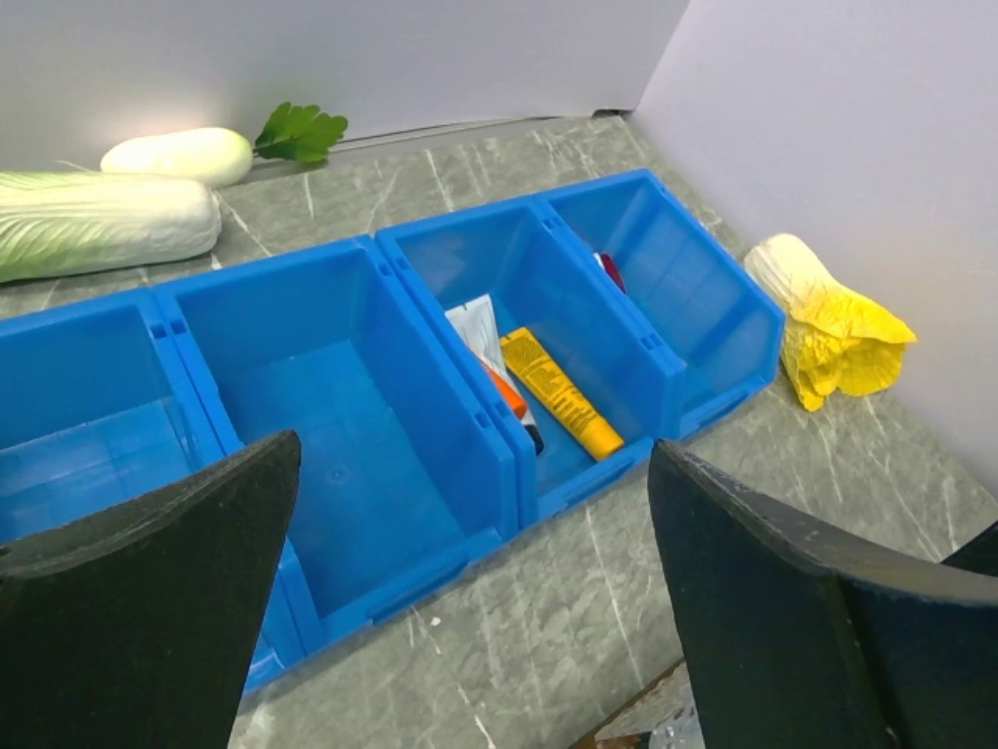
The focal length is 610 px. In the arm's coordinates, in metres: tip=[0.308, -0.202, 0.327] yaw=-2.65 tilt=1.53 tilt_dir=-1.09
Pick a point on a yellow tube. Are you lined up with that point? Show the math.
Yellow tube: pixel (524, 354)
Where the gripper would land if lowered straight down: (354, 687)
Error right in the image: about 0.107 m
Error up in the image: about 0.278 m
Image right, in the arm's axes = (cos(yaw), sin(yaw)) = (cos(-2.65), sin(-2.65)) = (-0.882, -0.472)
Image up, in the arm's axes = (-sin(yaw), cos(yaw)) = (0.472, -0.882)
Move = error right * image right + error up * image up = 0.107 * (-0.882, -0.472) + 0.278 * (0.472, -0.882) = (0.037, -0.296) m
New position = tip + move = (0.308, -0.202) + (0.037, -0.296) = (0.345, -0.498) m
Length of the move = sqrt(0.037^2 + (-0.296)^2) = 0.298 m
Lined up (within 0.02 m)? 0.298 >= 0.02, so no
